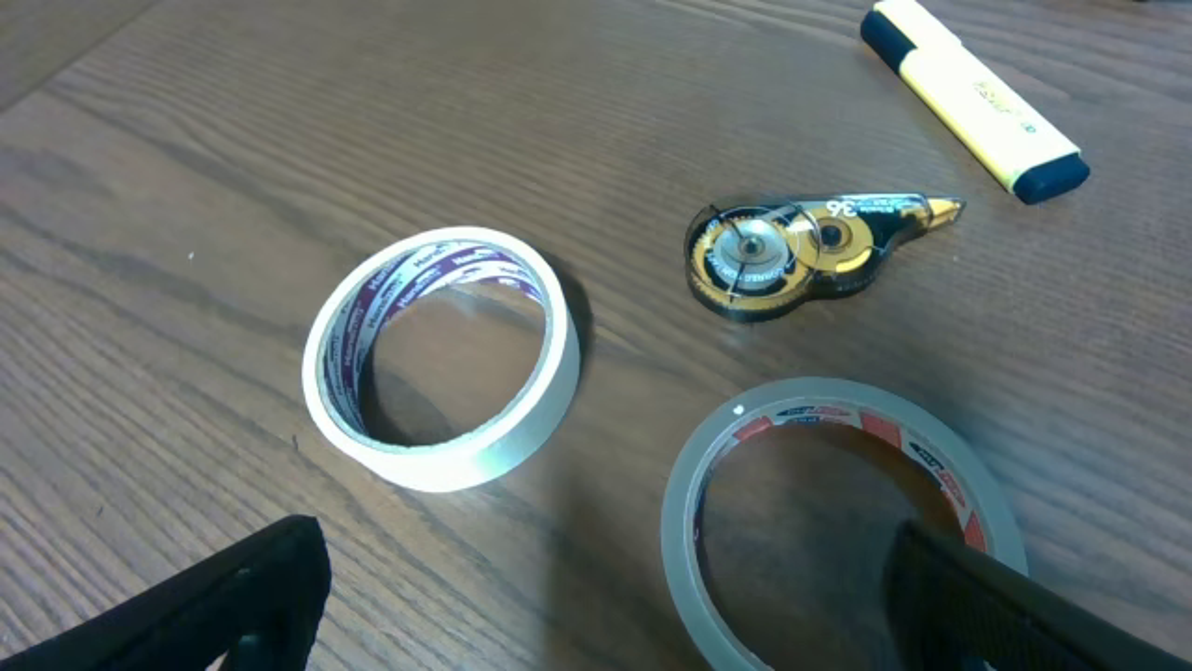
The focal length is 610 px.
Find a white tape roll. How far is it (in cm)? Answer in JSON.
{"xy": [460, 254], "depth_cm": 22.7}
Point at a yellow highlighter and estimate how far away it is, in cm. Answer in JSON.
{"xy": [1025, 150], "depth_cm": 21.6}
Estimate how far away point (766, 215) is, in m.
0.218
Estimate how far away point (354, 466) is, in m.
0.205
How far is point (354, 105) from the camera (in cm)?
30.7
